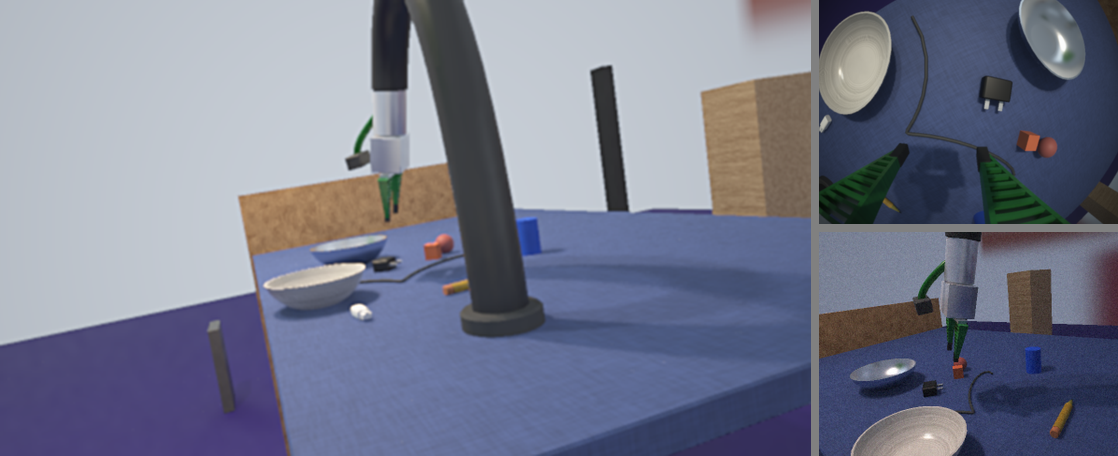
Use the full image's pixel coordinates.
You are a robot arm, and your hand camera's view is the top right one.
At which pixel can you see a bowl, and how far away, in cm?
(854,62), 15.5 cm

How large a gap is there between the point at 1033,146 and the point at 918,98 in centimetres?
19.9

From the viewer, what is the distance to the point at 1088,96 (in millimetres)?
250

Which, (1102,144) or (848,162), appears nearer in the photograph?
(848,162)

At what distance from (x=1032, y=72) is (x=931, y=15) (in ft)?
0.652

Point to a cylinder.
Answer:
[979, 222]

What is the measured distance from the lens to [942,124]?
0.650 ft

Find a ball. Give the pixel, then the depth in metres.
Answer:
(1047, 147), 0.199 metres

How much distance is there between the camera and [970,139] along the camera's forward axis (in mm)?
209

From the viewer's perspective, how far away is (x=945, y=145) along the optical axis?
0.203m

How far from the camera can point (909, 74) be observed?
0.590 ft

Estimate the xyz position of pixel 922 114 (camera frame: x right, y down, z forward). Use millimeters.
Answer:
(-69, 5, 191)

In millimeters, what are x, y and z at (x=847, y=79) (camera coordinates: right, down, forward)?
(-207, -54, 156)

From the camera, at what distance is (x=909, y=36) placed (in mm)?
171

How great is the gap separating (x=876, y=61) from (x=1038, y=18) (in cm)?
30.9

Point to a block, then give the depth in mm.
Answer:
[1028, 140], 193 mm

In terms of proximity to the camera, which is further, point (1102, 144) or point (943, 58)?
point (1102, 144)

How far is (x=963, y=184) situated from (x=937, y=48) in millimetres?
235

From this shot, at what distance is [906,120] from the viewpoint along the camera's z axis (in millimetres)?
188

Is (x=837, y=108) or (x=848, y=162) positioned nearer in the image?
(x=837, y=108)

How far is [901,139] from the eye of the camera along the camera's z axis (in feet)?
0.624

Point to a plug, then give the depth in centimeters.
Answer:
[995, 91], 18.1 centimeters
